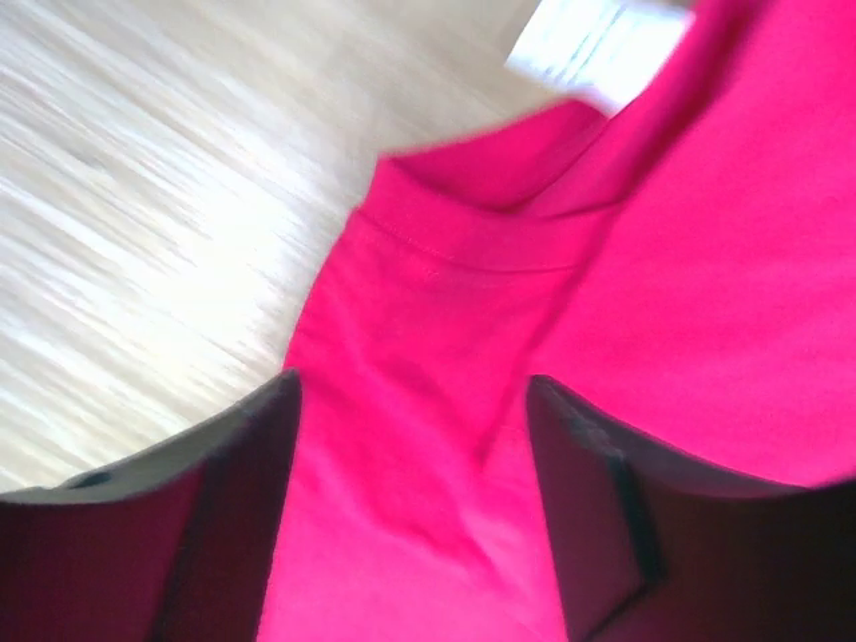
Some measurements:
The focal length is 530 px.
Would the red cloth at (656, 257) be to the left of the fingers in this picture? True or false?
false

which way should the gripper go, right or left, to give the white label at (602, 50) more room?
left

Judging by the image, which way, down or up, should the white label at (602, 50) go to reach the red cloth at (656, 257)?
down

